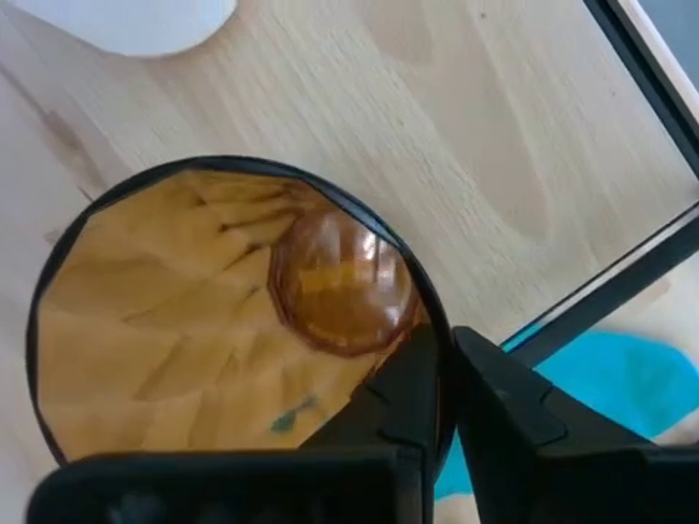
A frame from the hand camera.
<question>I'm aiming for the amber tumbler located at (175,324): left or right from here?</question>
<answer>Left</answer>
